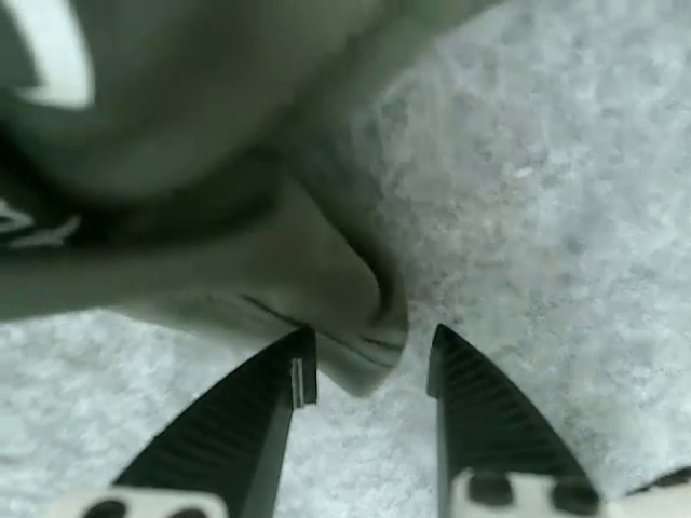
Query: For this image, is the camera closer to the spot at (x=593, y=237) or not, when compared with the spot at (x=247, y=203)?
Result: No.
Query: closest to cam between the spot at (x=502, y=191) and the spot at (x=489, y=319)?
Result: Closer: the spot at (x=502, y=191)
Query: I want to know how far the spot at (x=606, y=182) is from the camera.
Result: Estimated at 0.122 meters.
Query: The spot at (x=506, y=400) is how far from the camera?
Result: About 0.102 meters.
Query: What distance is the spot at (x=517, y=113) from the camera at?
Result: Its depth is about 0.110 meters.
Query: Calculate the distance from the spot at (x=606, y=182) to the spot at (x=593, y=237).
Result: About 0.015 meters, straight-line.
